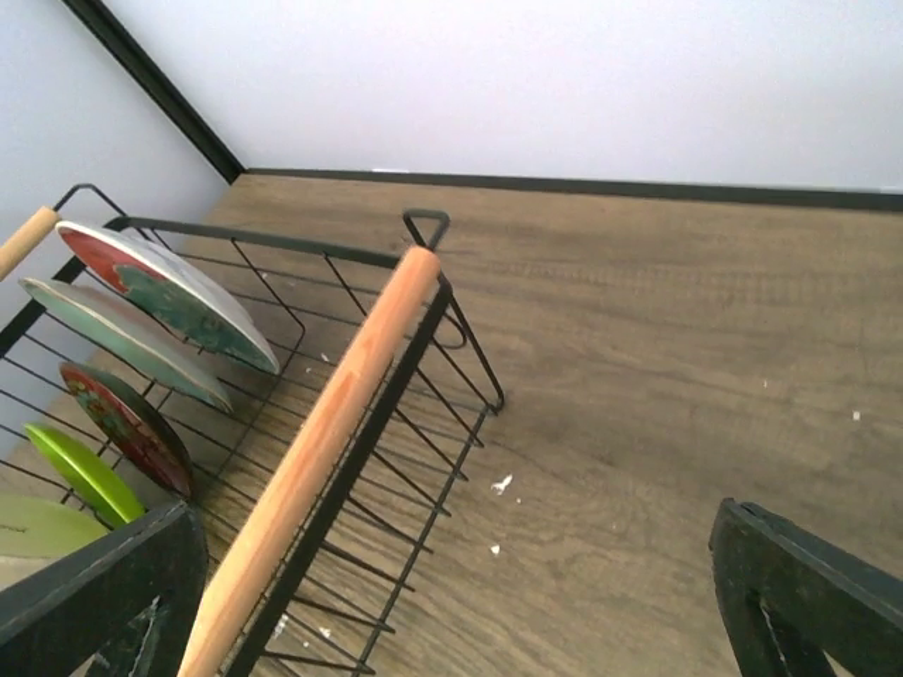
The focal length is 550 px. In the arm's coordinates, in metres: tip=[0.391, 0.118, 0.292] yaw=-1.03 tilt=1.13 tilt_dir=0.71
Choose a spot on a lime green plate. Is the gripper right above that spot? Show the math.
Lime green plate: pixel (92, 478)
Spot straight below the gripper: below the picture
Error right in the picture ≈ -0.354 m
Error up in the picture ≈ 0.135 m
Picture right, in the arm's axes = (cos(yaw), sin(yaw)) = (cos(-1.03), sin(-1.03)) = (0.515, -0.857)
Picture up, in the arm's axes = (-sin(yaw), cos(yaw)) = (0.857, 0.515)
Move = error right * picture right + error up * picture up = -0.354 * (0.515, -0.857) + 0.135 * (0.857, 0.515) = (-0.067, 0.373) m
New position = tip + move = (0.391, 0.118) + (-0.067, 0.373) = (0.324, 0.491) m
Length of the move = sqrt((-0.067)^2 + 0.373^2) = 0.379 m
Lined up (within 0.02 m)? 0.379 >= 0.02, so no
